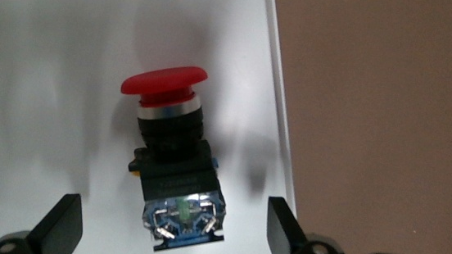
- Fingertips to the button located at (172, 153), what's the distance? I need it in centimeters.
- 3.7cm
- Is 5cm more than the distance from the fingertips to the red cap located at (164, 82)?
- nope
